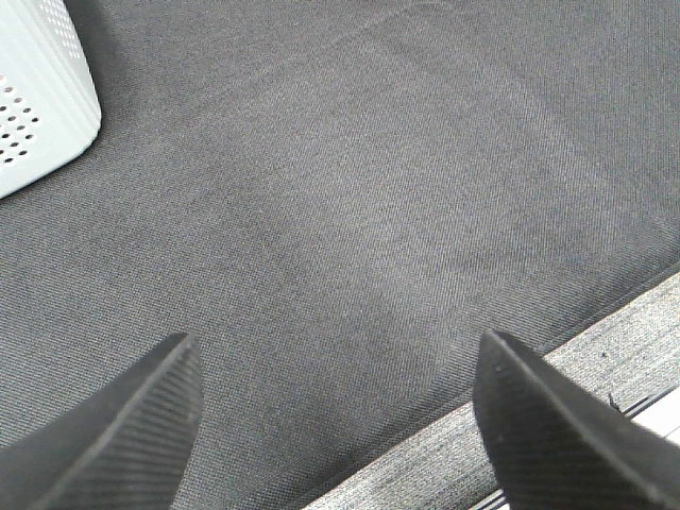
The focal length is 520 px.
Need depth of the surface at (38, 359) from the camera. [meters]
Somewhere near 0.339 m.

Of the two, the surface at (653, 16) and the surface at (181, 317), which is closest to the camera?
The surface at (181, 317) is closer to the camera.

Roughly how far is the surface at (301, 104) from the surface at (367, 119) in the actual scene (meters)?
Roughly 0.055 m.

Could you work out the distance between the surface at (653, 16) and the surface at (181, 317) (meters)?
Around 0.454 m, point to point.

What's the z-distance of the surface at (173, 116) from the camera (meters)?
About 0.417 m from the camera.

how far away is the surface at (542, 350) from the camera in this shot
[meters]
About 0.333 m from the camera.

What distance is the surface at (301, 104) from the camera at (meters)?
Roughly 0.419 m from the viewpoint.

Depth estimate for the surface at (367, 119), please. [meters]
Somewhere near 0.411 m.

